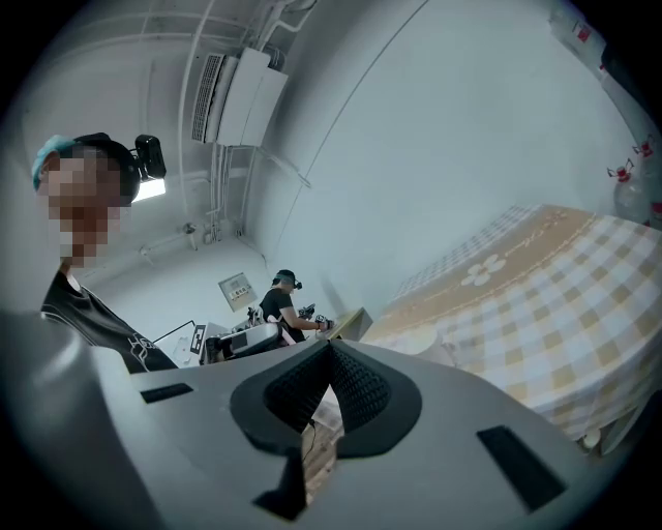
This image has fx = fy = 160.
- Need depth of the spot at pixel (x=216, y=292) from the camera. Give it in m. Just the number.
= 1.55
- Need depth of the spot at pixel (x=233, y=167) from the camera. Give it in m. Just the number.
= 1.38
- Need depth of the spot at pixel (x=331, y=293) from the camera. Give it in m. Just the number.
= 1.52
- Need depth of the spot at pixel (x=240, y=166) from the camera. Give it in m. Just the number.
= 1.44
